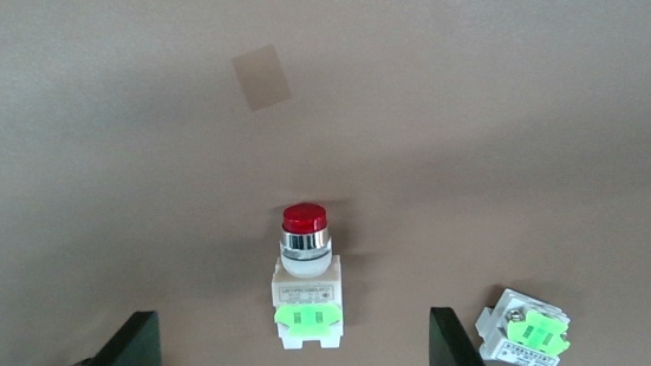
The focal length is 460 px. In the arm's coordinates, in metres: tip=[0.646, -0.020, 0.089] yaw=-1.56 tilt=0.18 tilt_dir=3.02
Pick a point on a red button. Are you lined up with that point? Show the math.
Red button: at (305, 278)
Going straight down, the gripper lands at: (309, 231)
Error right in the image ≈ -0.003 m
Error up in the image ≈ -0.028 m
Image right, in the arm's axes = (cos(yaw), sin(yaw)) = (cos(-1.56), sin(-1.56)) = (0.011, -1.000)
Image up, in the arm's axes = (-sin(yaw), cos(yaw)) = (1.000, 0.011)
Move = error right * image right + error up * image up = -0.003 * (0.011, -1.000) + (-0.028) * (1.000, 0.011) = (-0.028, 0.003) m
Target = tip + move = (0.646, -0.020) + (-0.028, 0.003) = (0.618, -0.017) m
Distance to move = sqrt((-0.028)^2 + 0.003^2) = 0.028 m
Lined up (within 0.02 m)? 0.028 >= 0.02, so no
